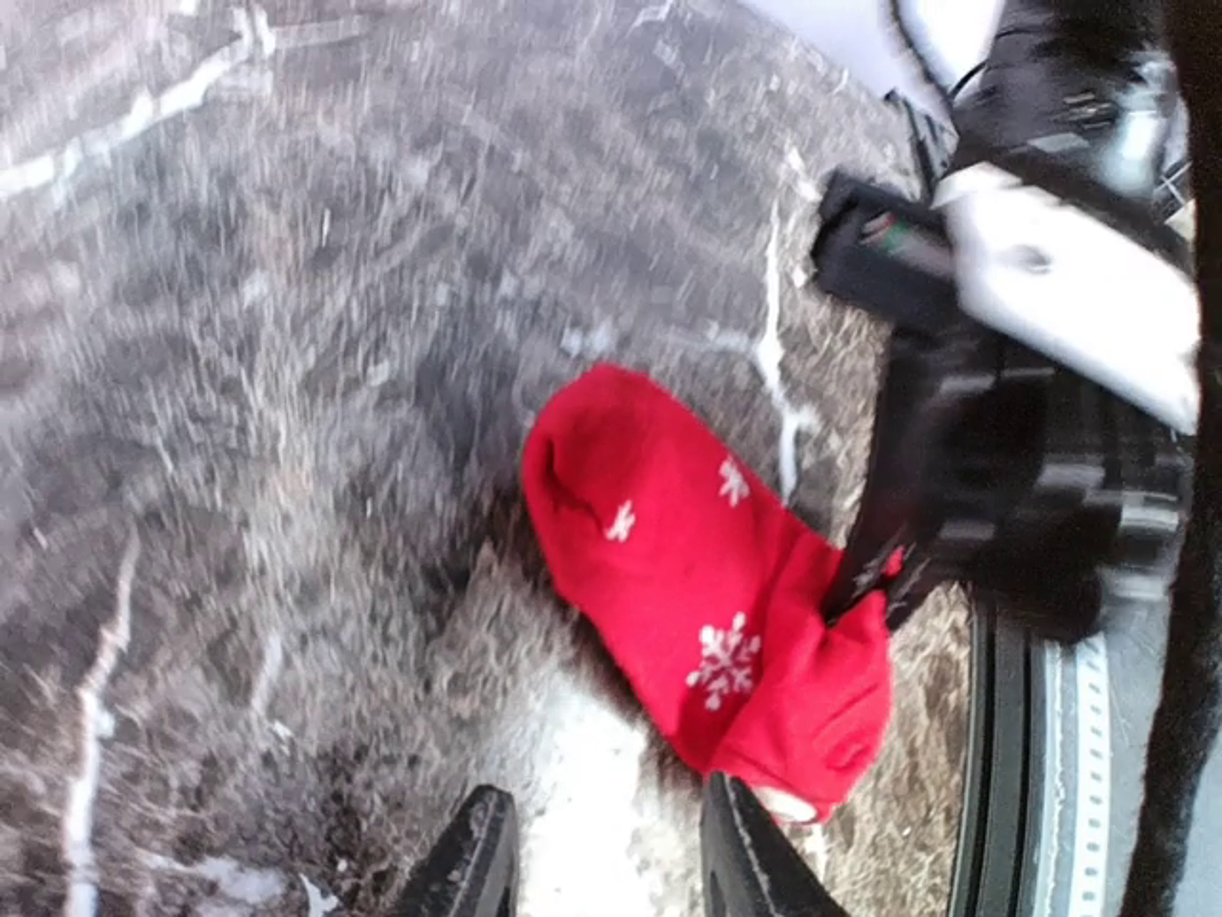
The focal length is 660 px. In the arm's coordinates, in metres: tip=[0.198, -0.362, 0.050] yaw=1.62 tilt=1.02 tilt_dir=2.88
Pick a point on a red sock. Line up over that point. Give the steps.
Red sock: pixel (697, 577)
Where the gripper would land: (520, 803)
Error right in the image ≈ 0.040 m
Error up in the image ≈ 0.053 m
Image right, in the arm's axes = (cos(yaw), sin(yaw)) = (cos(1.62), sin(1.62)) = (-0.049, 0.999)
Image up, in the arm's axes = (-sin(yaw), cos(yaw)) = (-0.999, -0.049)
Move = error right · image right + error up · image up = 0.040 · (-0.049, 0.999) + 0.053 · (-0.999, -0.049) = (-0.055, 0.037) m
New position = tip + move = (0.198, -0.362) + (-0.055, 0.037) = (0.143, -0.325) m
Distance to move = √((-0.055)² + 0.037²) = 0.066 m
Lined up before moving (within 0.02 m)? 0.066 ≥ 0.02, so no
